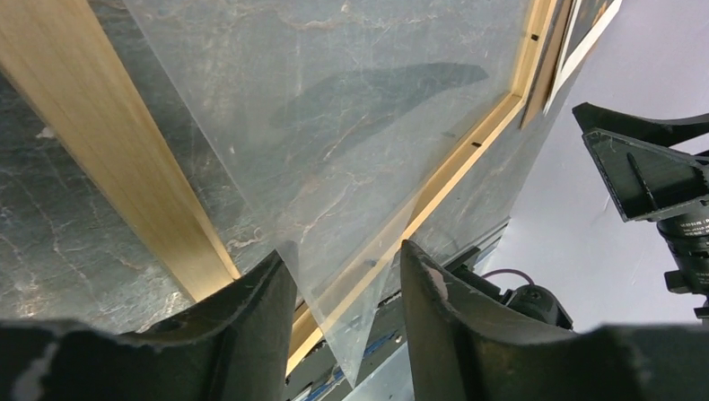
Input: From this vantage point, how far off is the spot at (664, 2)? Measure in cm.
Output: 60.5 cm
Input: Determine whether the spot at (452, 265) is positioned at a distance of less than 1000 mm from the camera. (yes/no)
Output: yes
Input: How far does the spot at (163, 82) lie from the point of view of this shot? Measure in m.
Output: 0.107 m
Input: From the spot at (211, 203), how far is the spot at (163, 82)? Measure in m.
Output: 0.048 m
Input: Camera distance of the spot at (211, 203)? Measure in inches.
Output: 5.5 in
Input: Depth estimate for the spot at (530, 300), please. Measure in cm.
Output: 47.2 cm
